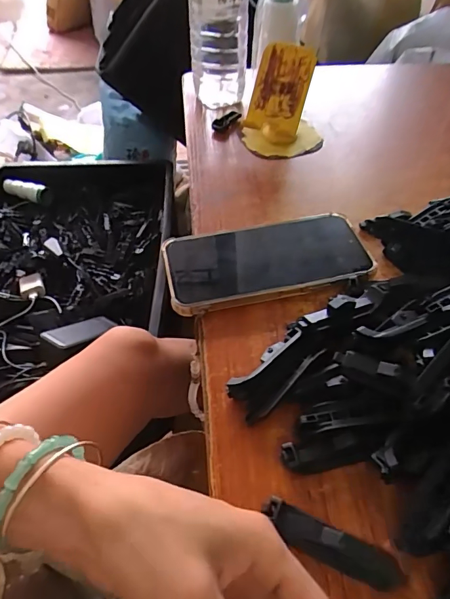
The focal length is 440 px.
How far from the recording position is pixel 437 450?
24.9 centimetres

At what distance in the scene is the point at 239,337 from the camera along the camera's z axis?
1.073 ft

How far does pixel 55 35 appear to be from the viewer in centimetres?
237.9

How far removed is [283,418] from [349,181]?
0.28 m

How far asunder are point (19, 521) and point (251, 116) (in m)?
0.43

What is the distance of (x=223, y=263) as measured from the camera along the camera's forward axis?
36.4 cm

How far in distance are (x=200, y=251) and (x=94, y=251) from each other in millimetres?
563

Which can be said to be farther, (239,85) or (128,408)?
(239,85)

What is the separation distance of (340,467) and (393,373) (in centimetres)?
6.5

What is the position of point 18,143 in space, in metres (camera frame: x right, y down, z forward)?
(-0.552, -0.415, 1.168)

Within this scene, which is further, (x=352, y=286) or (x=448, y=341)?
(x=352, y=286)

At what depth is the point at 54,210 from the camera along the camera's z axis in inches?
38.53

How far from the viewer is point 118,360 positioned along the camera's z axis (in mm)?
411

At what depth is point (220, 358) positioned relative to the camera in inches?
12.46

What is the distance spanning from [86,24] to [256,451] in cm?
265.9

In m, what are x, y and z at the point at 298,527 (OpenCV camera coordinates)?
(0.039, 0.121, 0.233)

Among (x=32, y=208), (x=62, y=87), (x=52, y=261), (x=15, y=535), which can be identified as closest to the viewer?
(x=15, y=535)

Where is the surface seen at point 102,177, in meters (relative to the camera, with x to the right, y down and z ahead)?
(-0.280, -0.278, 1.003)

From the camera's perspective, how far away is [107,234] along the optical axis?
0.92 metres

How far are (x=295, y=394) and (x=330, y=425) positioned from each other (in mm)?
30

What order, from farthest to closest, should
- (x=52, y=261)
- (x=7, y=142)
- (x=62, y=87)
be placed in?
(x=62, y=87), (x=7, y=142), (x=52, y=261)

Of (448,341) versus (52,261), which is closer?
(448,341)

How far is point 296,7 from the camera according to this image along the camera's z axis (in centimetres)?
54.2
